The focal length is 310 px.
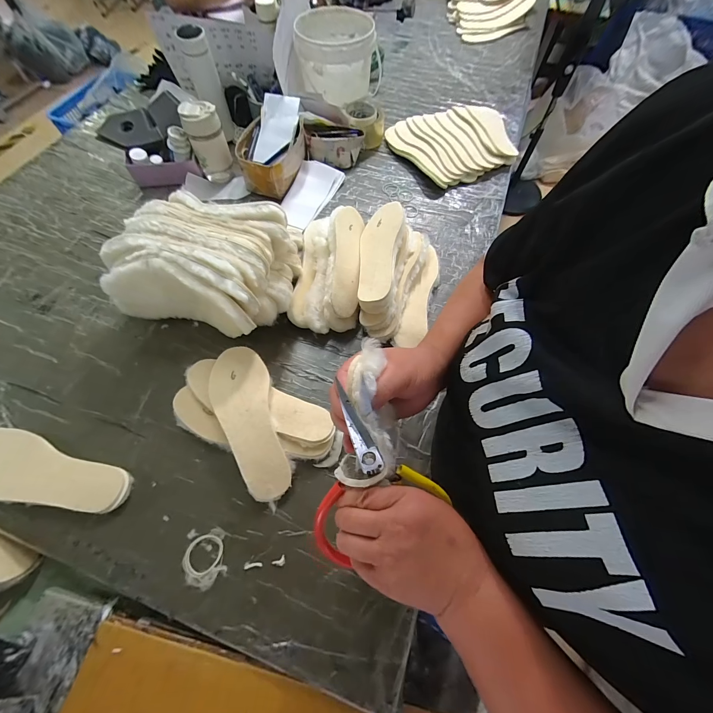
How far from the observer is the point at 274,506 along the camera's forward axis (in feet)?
1.560

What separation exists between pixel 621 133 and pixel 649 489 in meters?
0.223

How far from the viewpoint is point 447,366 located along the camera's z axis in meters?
0.314

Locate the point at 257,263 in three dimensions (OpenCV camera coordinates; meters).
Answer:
(-0.156, -0.148, 0.489)

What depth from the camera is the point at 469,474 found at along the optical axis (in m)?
0.264

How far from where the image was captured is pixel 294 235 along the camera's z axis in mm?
614

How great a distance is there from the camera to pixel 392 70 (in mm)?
1053

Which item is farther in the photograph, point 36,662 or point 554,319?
point 36,662

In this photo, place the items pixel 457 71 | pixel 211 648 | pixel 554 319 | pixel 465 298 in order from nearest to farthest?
pixel 554 319 → pixel 465 298 → pixel 211 648 → pixel 457 71

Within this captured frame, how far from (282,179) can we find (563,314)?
73.8 cm

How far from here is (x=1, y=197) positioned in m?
0.731

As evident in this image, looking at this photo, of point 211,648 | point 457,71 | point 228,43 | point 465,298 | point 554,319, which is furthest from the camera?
point 457,71

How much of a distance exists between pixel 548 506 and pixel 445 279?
21.58 inches

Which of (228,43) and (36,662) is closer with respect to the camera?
(36,662)

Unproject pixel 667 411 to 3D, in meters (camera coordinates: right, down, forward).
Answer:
(0.166, 0.029, 0.164)

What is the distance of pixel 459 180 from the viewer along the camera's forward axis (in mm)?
814

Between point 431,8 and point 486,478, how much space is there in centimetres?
179.4

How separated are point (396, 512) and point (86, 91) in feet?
6.173

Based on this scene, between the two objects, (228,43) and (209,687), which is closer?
(209,687)

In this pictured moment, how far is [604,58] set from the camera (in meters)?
1.859

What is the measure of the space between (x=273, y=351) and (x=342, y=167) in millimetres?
573

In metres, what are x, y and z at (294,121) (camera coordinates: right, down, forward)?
(-0.156, -0.592, 0.774)

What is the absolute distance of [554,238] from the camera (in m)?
0.231
